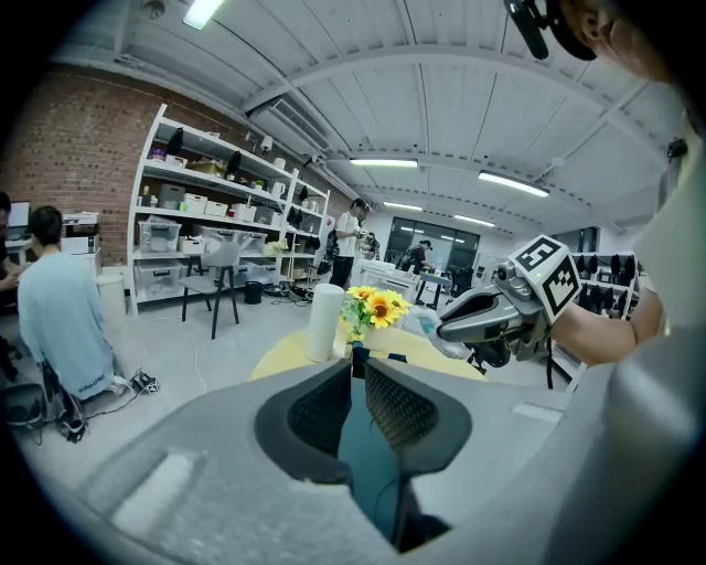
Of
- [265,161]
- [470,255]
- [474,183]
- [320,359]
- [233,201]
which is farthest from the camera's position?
[470,255]

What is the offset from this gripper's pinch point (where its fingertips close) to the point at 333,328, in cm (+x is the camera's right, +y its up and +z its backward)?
(-5.1, -5.4, -23.5)

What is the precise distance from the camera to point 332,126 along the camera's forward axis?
228.3 cm

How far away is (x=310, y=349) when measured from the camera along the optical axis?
34.6cm

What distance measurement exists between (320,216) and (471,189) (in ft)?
11.675

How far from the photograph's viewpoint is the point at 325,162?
3.291 m

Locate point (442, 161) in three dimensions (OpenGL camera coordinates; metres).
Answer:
(1.576, 2.064, -2.387)

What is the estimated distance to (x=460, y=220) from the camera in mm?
4553

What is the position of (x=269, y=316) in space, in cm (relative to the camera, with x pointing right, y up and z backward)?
(-102.3, -46.5, -187.8)

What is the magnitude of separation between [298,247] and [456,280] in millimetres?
3918

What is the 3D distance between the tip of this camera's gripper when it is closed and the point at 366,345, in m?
0.354

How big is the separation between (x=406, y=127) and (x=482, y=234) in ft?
14.062

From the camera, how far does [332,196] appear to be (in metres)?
4.484

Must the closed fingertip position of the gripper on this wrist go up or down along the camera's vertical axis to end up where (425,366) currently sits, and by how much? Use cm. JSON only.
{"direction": "down", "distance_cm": 19.8}

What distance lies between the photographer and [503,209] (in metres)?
3.395

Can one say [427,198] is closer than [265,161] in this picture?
No

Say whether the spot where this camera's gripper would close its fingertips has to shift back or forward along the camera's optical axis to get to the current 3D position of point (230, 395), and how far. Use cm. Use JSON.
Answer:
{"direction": "back", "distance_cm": 6.2}

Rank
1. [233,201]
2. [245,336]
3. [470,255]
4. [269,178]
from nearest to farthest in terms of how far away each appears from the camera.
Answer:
[245,336], [233,201], [269,178], [470,255]

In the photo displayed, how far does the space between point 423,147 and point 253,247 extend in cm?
323.7

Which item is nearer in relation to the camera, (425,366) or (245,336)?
(425,366)

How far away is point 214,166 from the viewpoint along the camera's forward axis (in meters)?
1.309

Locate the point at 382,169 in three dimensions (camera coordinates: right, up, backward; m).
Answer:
(0.692, 2.651, -3.609)

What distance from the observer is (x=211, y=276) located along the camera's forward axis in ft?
5.131

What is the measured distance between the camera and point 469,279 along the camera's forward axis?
12.298 ft

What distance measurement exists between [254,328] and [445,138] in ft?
11.956

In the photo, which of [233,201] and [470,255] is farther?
[470,255]

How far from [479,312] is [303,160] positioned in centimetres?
403.7
